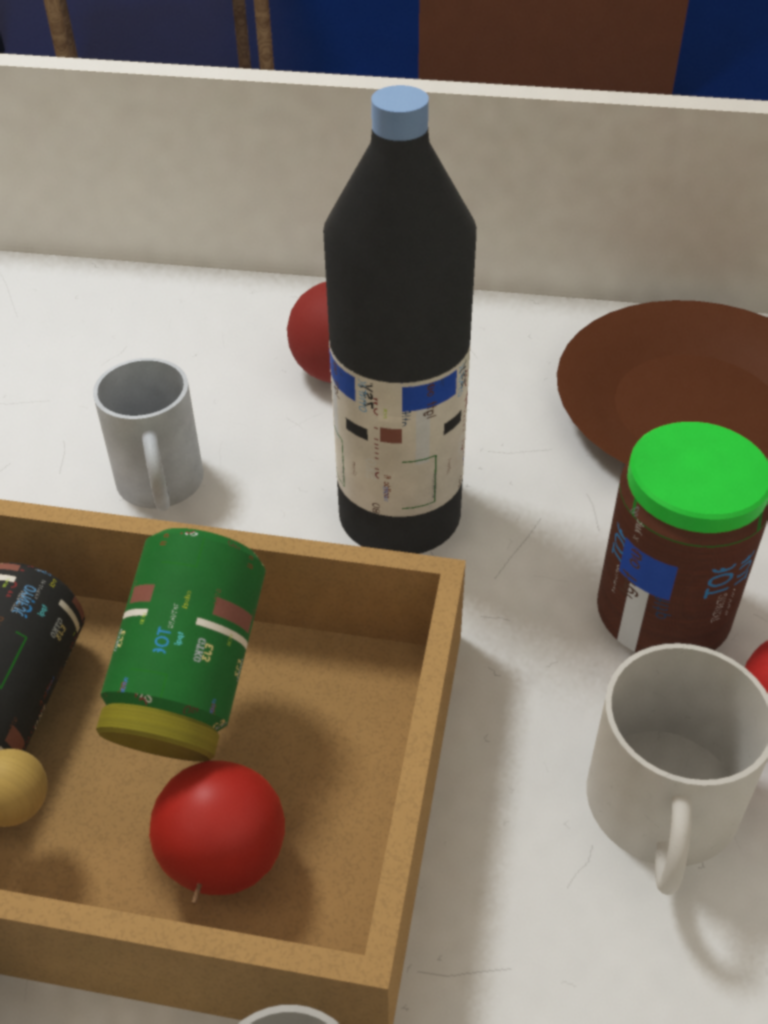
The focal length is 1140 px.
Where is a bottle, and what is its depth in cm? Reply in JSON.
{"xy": [400, 333], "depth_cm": 65.4}
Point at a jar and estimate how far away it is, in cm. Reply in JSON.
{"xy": [683, 536], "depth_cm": 64.4}
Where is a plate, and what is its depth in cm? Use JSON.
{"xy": [667, 373], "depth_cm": 92.0}
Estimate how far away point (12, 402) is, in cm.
90.9
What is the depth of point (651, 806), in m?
0.596
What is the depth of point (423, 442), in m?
0.718
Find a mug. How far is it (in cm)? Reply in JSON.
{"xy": [682, 736], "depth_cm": 68.5}
